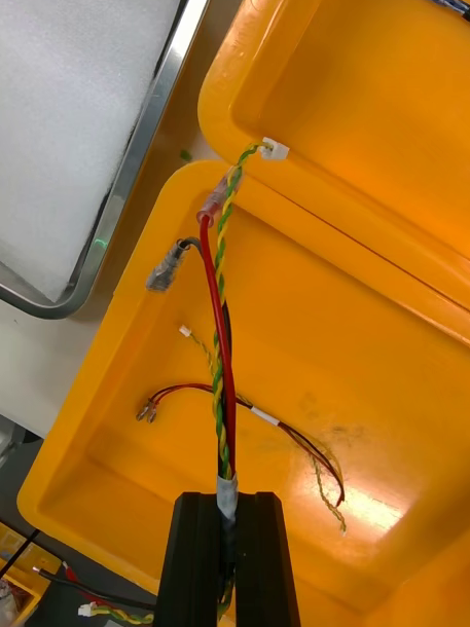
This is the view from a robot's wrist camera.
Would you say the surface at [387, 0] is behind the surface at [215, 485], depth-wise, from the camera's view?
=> no
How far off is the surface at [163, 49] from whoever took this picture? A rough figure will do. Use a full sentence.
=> In this image, the depth of the surface at [163, 49] is roughly 0.23 m.
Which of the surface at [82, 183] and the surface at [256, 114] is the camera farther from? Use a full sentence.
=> Of the surface at [82, 183] and the surface at [256, 114], the one with the larger depth is the surface at [82, 183].
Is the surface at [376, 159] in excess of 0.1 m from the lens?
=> yes
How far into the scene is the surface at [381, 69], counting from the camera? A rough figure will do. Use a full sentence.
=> From the lens, the surface at [381, 69] is about 0.22 m away.
